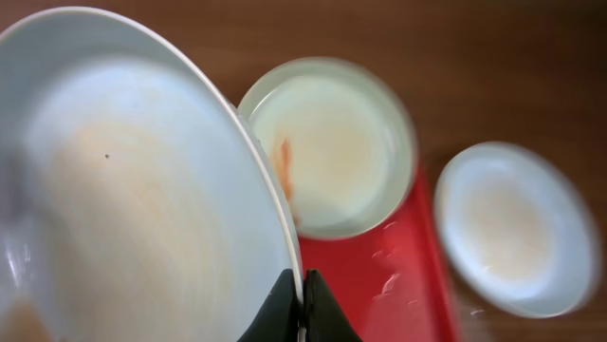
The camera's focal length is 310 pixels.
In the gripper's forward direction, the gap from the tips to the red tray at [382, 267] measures 160 mm.
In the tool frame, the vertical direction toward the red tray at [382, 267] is down.
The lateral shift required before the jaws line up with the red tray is 78 mm right.
